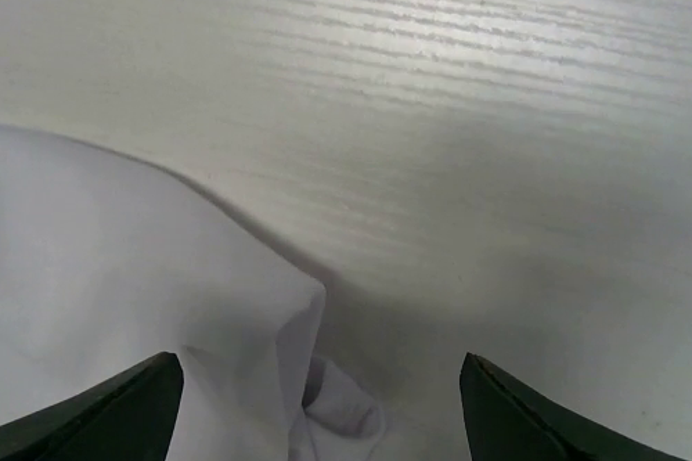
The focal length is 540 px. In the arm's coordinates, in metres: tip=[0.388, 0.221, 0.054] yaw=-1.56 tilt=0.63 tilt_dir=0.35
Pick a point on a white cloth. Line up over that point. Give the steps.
White cloth: at (60, 262)
Going straight down, the gripper lands at: (349, 327)
Offset right in the image: about -0.111 m
Offset up in the image: about 0.016 m
Image right, in the arm's axes = (cos(yaw), sin(yaw)) = (cos(-1.56), sin(-1.56)) = (0.011, -1.000)
Image up, in the arm's axes = (-sin(yaw), cos(yaw)) = (1.000, 0.011)
Move = offset right * image right + offset up * image up = -0.111 * (0.011, -1.000) + 0.016 * (1.000, 0.011) = (0.015, 0.111) m
Goal = tip + move = (0.388, 0.221) + (0.015, 0.111) = (0.403, 0.332) m
Distance to move = sqrt(0.015^2 + 0.111^2) = 0.112 m
Lined up before moving (within 0.02 m)? 0.112 >= 0.02, so no
